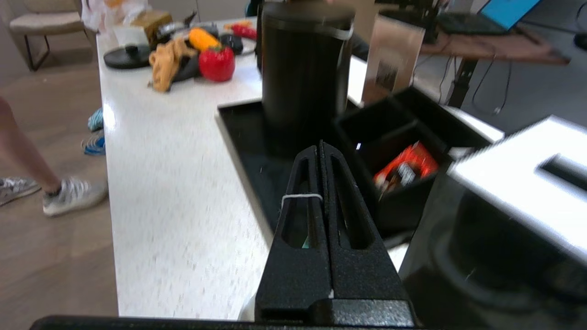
If you measured from the camera, would the point at (39, 17) or the point at (554, 112) be closer?
A) the point at (554, 112)
B) the point at (39, 17)
-> A) the point at (554, 112)
How far does the camera sit from the point at (511, 101)?
A) 110.7 inches
B) 54.2 inches
-> B) 54.2 inches
Okay, the point at (184, 155) versus the point at (369, 280): which one's closer to the camera?
A) the point at (369, 280)
B) the point at (184, 155)
-> A) the point at (369, 280)
Estimate depth: the point at (228, 206).
A) 29.7 inches
B) 14.3 inches
-> B) 14.3 inches
Estimate the distance between the camera and the point at (388, 123).
A) 56.2 inches
B) 29.7 inches
C) 15.7 inches
-> C) 15.7 inches
Could you work out the distance between the point at (369, 280) and the point at (388, 123)?
A) 7.7 inches
B) 14.1 inches
C) 4.2 inches
-> B) 14.1 inches
